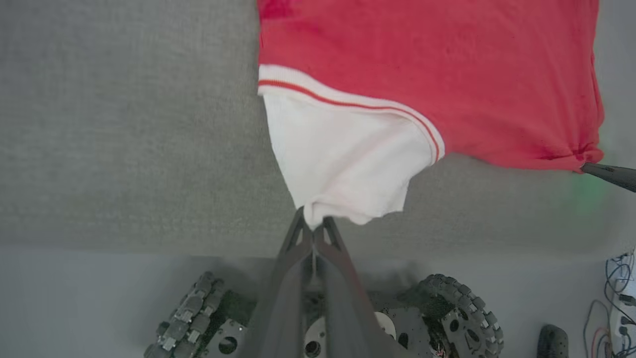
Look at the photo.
Operator: camera to point (349, 116) distance pls
(in cm) Roughly is fine. Format: JSON
Robot: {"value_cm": 17}
Operator: camera to point (204, 89) distance pls
(in cm) Roughly is fine. Format: JSON
Robot: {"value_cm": 17}
Operator: camera to point (45, 204) distance pls
(in cm) Roughly is fine. Format: JSON
Robot: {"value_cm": 15}
Operator: camera to point (261, 50) distance pls
(in cm) Roughly is fine. Format: JSON
Robot: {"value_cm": 16}
Operator: camera to point (279, 111) distance pls
(in cm) Roughly is fine. Format: JSON
Robot: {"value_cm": 16}
Operator: camera to point (334, 86) distance pls
(in cm) Roughly is fine. Format: JSON
Robot: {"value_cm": 17}
Operator: What's the as-the-crow-flies distance from point (349, 116) to point (204, 89)? (in cm) Roughly is fine. Format: JSON
Robot: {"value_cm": 10}
Operator: Estimate how far from the lens point (306, 96) is. (in cm) Roughly is fine. Format: JSON
Robot: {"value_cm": 17}
